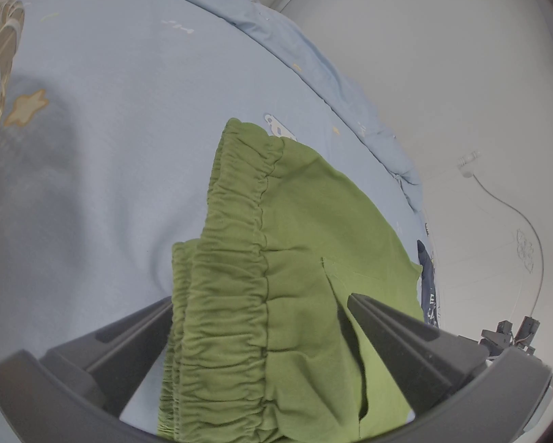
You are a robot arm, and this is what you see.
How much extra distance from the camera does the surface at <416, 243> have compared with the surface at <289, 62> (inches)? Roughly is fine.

9 in

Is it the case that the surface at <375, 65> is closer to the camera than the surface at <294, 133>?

No

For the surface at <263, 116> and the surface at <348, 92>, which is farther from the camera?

The surface at <348, 92>

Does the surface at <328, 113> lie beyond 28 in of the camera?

No

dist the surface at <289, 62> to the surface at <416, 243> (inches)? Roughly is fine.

28 in

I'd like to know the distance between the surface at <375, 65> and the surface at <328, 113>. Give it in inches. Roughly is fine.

48 in

